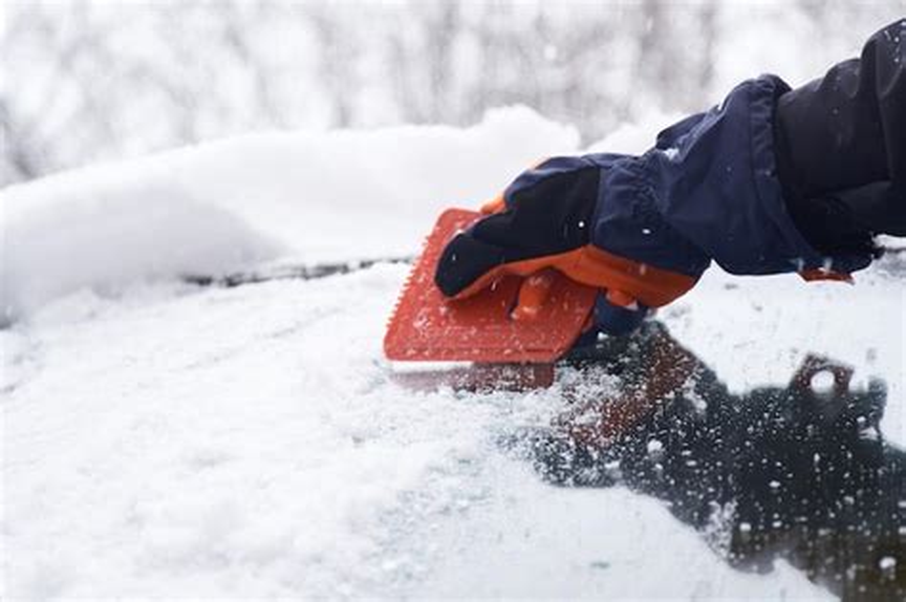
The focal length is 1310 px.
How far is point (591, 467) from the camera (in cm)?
62.2
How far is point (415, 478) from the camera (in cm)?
61.4
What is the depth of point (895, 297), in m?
0.749
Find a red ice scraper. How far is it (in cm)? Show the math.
Location: (486, 318)
Edge pixels: (396, 306), (580, 333)
Span in the image = sqrt((580 - 396)^2 + (333 - 306)^2) = 186 px
True span ≈ 10.5 cm
Depth = focal length * true span / span in the image = 1310 * 10.5 / 186 = 74.0 cm
